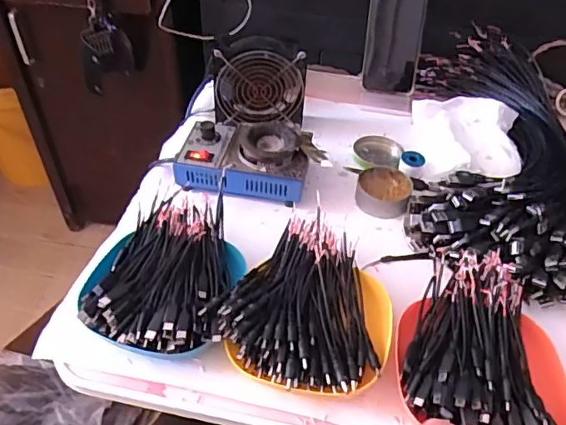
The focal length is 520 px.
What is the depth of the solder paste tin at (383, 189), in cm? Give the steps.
Endpoints: (355, 192), (412, 192)
Real size ≈ 6.7 cm
Size in pixels = 412 − 355 = 57 px
Distance = focal length × real size ÷ size in pixels = 520 × 6.7 ÷ 57 = 61.1 cm
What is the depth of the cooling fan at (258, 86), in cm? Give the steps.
Endpoints: (210, 68), (306, 68)
Real size ≈ 12.8 cm
Size in pixels = 306 − 210 = 96 px
Distance = focal length × real size ÷ size in pixels = 520 × 12.8 ÷ 96 = 69.3 cm
